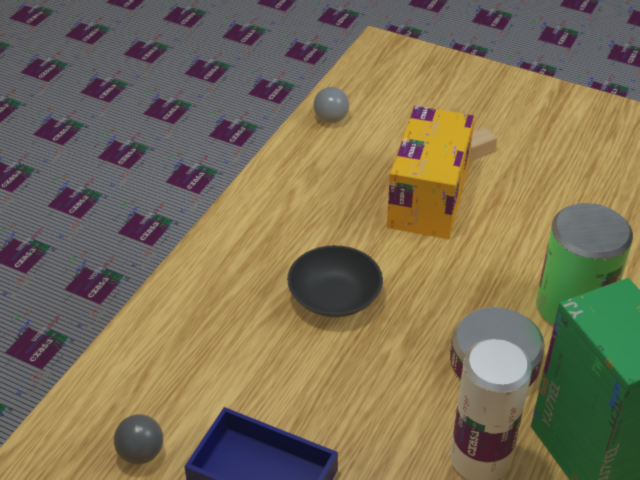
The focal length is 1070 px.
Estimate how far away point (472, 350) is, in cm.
84.7
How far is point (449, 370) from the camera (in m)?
1.003
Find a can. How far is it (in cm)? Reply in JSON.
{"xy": [489, 409], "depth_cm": 84.0}
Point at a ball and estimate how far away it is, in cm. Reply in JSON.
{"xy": [138, 439], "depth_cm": 90.0}
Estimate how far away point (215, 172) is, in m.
2.136
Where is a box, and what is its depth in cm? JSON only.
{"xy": [430, 172], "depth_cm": 108.9}
